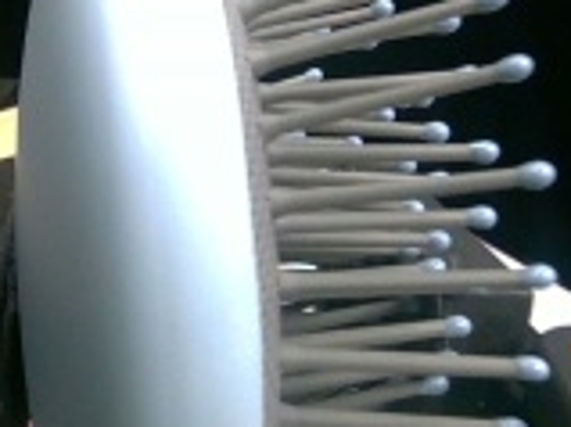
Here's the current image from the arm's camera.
(1) How far into the scene is the point at (407, 328), counting from the camera (centimeters)? Round it. Spell it out.
Solution: Nine centimetres
(2) Using depth, how far is the point at (30, 209) from the point at (382, 256) (centimeters)? Round it. Spell it out.
Solution: Four centimetres
(3) What depth does the camera see the point at (48, 296) at (centimeters)? Round it. Spell it out.
Solution: Seven centimetres
(4) Is the point at (77, 389) nearer to the point the photo was taken from than the point at (558, 19)?
Solution: Yes
(5) Taking depth into account, what's the distance between the point at (558, 19) and the point at (109, 202) (centimeters)? Round it. Spell it out.
Solution: One hundred twenty-four centimetres
(6) Is the point at (382, 256) out past 6 centimetres from the camera?
Solution: Yes
(7) Give an estimate of the distance between the point at (48, 296) and the point at (407, 328). (in centimeters) Round it. Spell it out.
Solution: Four centimetres
